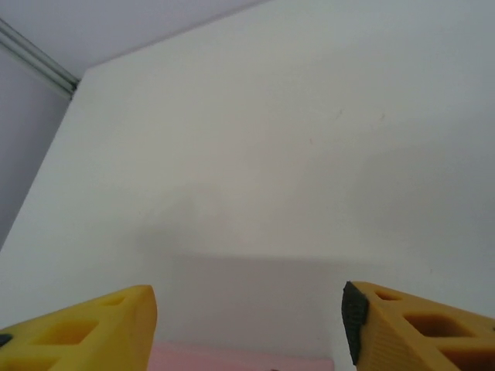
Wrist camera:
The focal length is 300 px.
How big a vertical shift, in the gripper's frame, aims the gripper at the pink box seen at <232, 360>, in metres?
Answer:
0.158m down
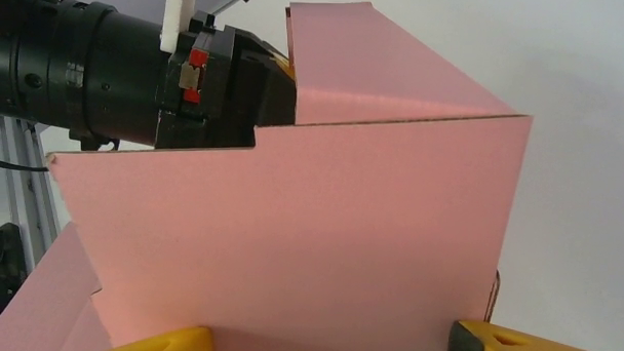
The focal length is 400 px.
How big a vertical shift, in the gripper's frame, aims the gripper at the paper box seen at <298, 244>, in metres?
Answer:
0.026m up
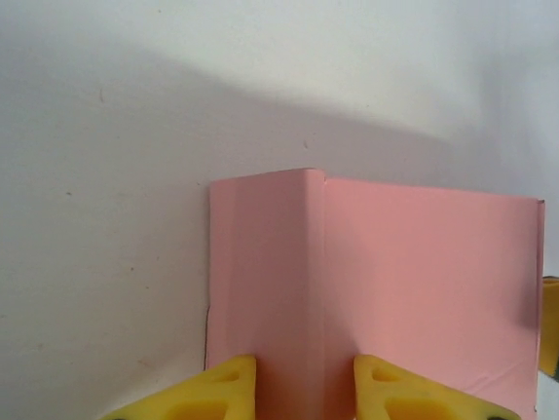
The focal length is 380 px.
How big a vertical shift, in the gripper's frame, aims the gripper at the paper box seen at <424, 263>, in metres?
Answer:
0.014m up
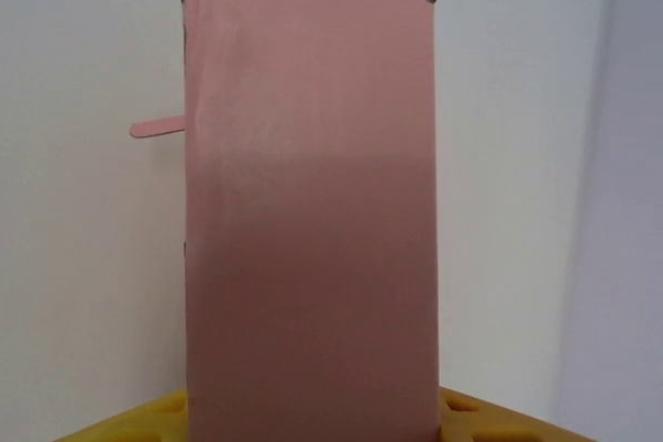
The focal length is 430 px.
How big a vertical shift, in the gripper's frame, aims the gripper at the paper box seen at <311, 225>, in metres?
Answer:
0.048m up
